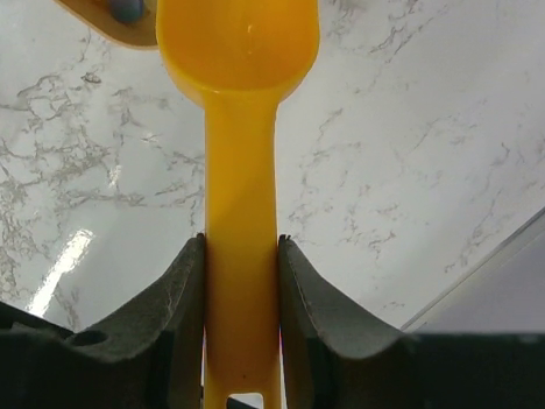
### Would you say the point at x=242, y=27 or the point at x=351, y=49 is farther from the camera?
The point at x=351, y=49.

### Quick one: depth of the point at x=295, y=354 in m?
About 0.09 meters.

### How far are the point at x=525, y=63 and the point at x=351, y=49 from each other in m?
About 0.13 meters.

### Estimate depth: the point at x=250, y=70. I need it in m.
About 0.13 meters.

